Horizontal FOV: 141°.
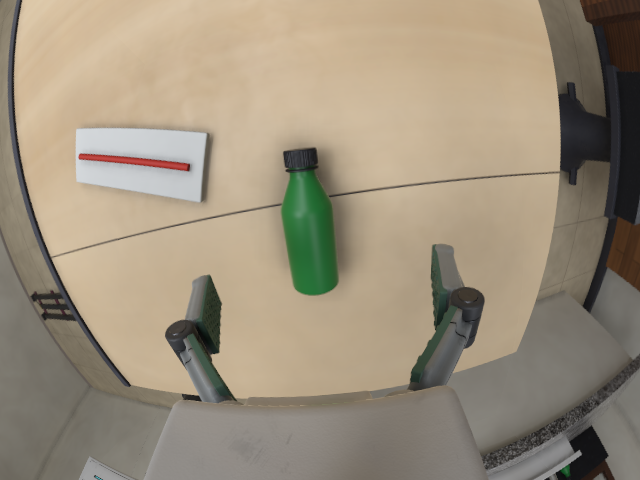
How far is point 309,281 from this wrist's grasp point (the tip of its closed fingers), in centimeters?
7.3

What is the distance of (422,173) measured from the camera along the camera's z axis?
0.765 ft

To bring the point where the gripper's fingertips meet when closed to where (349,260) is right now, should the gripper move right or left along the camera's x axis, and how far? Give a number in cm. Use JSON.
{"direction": "right", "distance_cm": 3.1}

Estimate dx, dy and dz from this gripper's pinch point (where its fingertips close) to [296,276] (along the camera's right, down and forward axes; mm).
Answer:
(-22, 10, 76)

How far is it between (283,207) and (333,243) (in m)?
0.05

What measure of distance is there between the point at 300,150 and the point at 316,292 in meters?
0.12

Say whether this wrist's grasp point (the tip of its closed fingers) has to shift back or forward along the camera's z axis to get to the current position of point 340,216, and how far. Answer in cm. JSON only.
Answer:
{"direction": "forward", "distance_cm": 9.5}

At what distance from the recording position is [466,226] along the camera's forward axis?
25.4 centimetres

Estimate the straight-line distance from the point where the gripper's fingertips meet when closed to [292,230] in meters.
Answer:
0.07

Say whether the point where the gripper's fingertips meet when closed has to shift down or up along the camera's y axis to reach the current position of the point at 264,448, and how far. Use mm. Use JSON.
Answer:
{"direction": "down", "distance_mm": 22}

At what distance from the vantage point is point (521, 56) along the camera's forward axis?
17.2 centimetres

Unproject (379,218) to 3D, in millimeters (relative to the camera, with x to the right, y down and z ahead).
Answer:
(59, -21, 252)

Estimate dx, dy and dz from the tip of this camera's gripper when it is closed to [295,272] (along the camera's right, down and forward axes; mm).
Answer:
(-22, 6, 75)

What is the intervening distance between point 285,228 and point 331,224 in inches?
1.54

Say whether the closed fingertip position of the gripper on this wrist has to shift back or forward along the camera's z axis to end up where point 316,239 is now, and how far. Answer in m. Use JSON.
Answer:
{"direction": "forward", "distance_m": 0.056}

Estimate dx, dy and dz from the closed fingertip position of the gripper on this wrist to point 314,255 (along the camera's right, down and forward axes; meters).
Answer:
(-0.005, -0.010, 0.061)

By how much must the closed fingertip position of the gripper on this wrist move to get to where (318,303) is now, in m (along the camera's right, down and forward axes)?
(-0.002, 0.050, 0.137)

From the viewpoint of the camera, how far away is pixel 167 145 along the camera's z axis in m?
0.21

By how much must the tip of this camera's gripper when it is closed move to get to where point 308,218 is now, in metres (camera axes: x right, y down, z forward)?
(-0.009, -0.040, 0.048)

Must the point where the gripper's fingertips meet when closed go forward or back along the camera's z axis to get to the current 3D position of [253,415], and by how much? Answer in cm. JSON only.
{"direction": "back", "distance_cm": 10.5}
